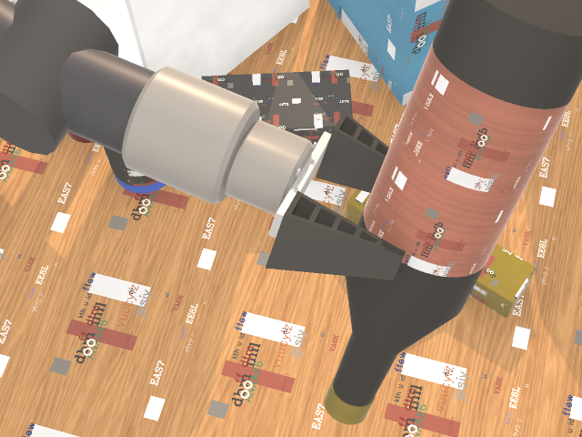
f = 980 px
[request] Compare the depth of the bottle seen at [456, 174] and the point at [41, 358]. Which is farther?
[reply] the point at [41, 358]
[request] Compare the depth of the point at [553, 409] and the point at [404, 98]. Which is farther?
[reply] the point at [404, 98]
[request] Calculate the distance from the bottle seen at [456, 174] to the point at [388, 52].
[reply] 20.0 in
